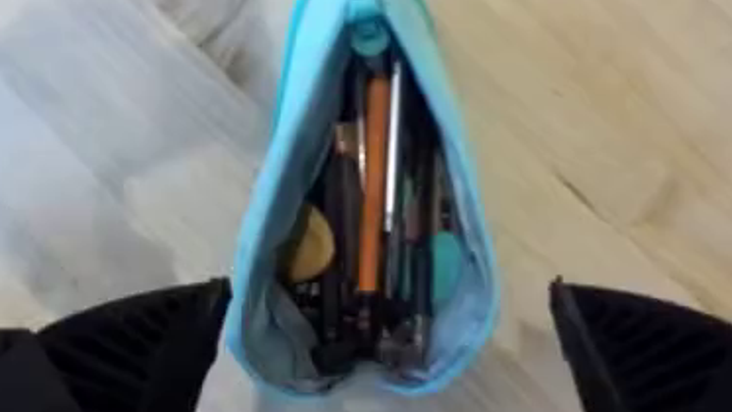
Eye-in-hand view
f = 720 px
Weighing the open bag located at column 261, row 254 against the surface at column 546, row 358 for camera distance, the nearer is the open bag located at column 261, row 254.
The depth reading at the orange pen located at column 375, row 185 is 35.8 cm.
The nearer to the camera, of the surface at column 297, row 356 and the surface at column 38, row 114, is the surface at column 297, row 356.
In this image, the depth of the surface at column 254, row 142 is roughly 40.6 cm.
